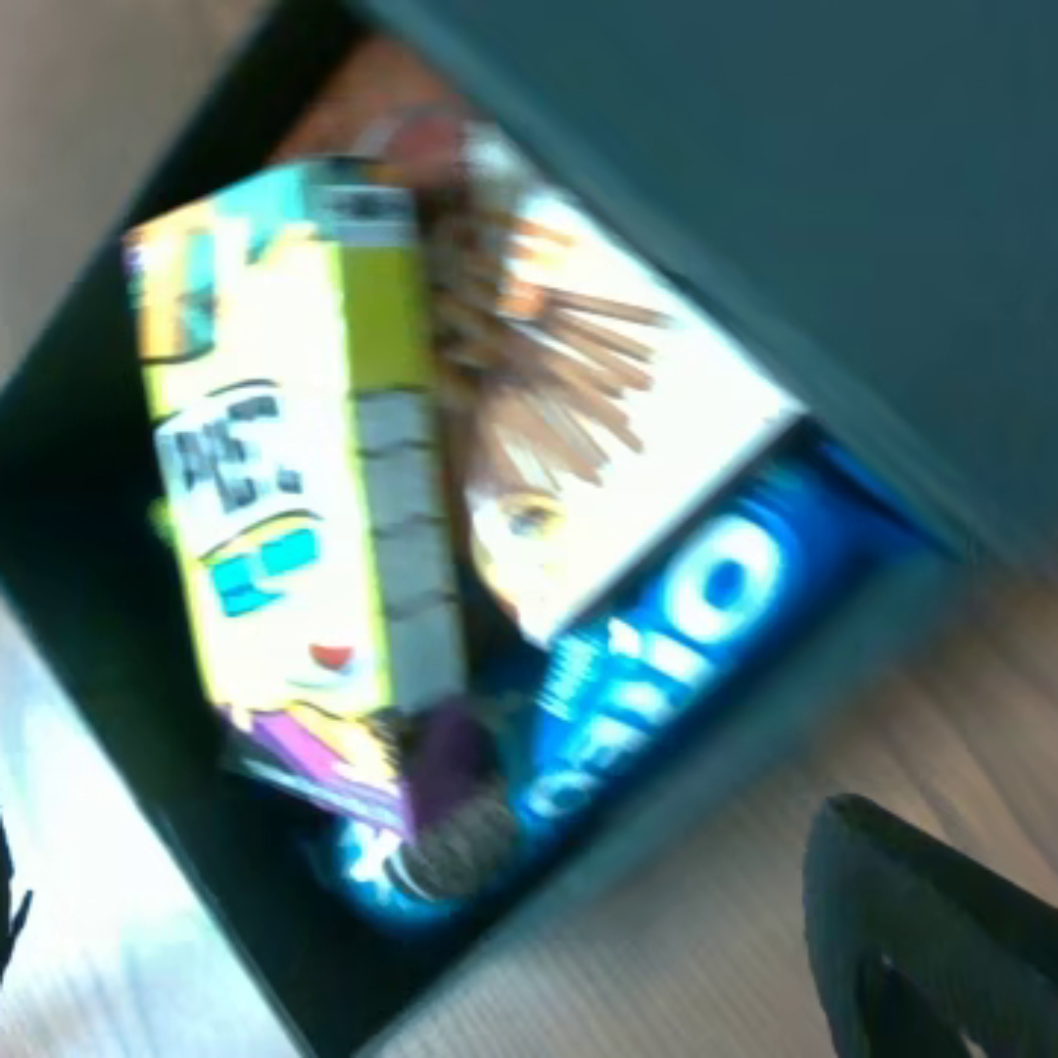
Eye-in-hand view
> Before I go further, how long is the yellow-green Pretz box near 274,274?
147 millimetres.
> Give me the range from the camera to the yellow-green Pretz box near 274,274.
206 millimetres.
